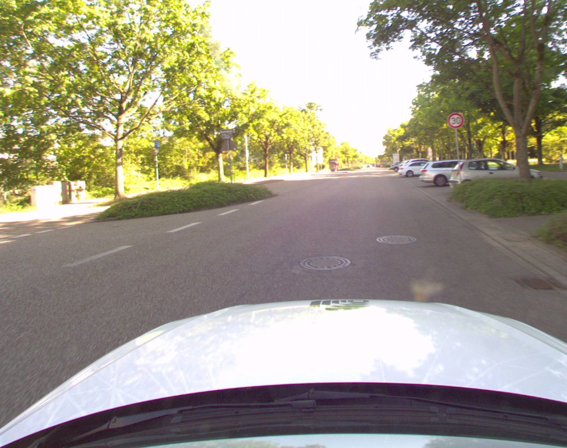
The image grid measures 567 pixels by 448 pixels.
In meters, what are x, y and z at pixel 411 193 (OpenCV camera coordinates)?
(6.08, -1.39, 16.43)

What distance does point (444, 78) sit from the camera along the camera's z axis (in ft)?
40.7

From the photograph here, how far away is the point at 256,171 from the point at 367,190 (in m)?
28.0

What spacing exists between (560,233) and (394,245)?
2686 millimetres

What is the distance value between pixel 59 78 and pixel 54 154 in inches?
302

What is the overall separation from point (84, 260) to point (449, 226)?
7478 millimetres

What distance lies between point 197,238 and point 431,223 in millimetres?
5551

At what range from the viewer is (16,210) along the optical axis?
17.4 m

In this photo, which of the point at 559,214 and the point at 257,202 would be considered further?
the point at 257,202

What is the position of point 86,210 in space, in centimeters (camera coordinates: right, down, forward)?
(-793, -69, 1634)

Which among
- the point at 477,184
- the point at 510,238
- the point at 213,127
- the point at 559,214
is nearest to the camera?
the point at 559,214

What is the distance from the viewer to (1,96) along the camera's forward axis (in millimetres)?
16328

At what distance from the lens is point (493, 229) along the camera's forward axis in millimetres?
7209

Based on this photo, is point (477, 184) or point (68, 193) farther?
point (68, 193)

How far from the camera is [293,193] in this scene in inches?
777

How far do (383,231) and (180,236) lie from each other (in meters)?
4.68

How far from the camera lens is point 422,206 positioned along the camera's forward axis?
11.7 metres

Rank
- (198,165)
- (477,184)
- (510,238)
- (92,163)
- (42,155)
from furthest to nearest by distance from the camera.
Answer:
(198,165) → (92,163) → (42,155) → (477,184) → (510,238)

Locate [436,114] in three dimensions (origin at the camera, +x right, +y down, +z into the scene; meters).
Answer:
(12.69, -8.88, 27.61)

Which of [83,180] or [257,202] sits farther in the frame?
[83,180]

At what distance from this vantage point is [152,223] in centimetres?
1189

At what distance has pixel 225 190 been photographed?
1658 centimetres

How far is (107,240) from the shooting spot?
30.6ft
